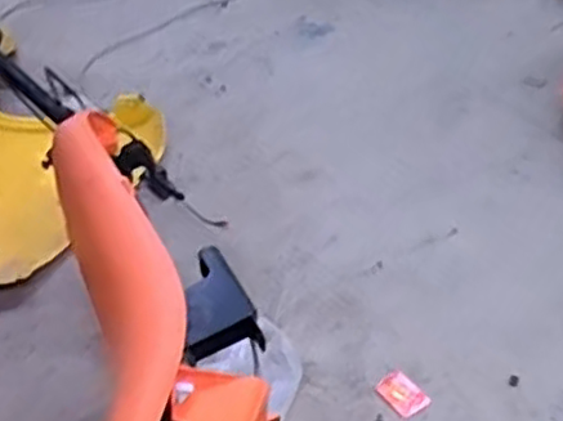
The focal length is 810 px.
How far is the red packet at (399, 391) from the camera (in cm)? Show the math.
Opposite edges: (384, 376), (419, 412)
True size ≈ 7.0 cm
Size in pixels = √((419 - 384)² + (412 - 376)²) = 50 px
Distance = focal length · true size / size in pixels = 810 · 7.0 / 50 = 113.4 cm
